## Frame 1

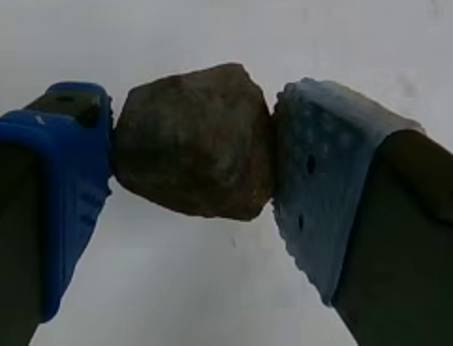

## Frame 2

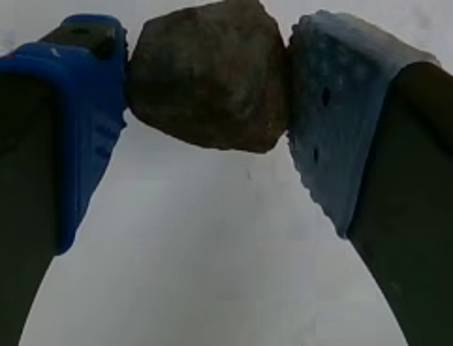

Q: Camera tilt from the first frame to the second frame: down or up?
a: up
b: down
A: b
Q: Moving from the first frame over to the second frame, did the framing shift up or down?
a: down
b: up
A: a
